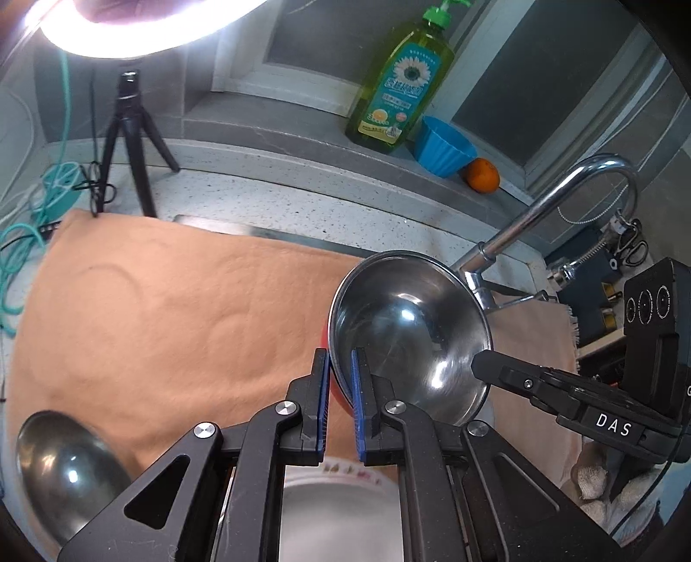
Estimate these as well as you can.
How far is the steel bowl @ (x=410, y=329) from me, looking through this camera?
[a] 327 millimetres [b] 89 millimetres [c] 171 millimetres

c

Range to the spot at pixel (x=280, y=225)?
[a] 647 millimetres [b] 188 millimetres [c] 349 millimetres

c

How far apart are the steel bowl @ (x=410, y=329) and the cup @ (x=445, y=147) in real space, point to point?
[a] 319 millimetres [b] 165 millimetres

a

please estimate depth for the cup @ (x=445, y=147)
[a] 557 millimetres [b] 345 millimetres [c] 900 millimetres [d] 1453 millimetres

b

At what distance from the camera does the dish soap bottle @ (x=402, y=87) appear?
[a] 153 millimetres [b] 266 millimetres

b

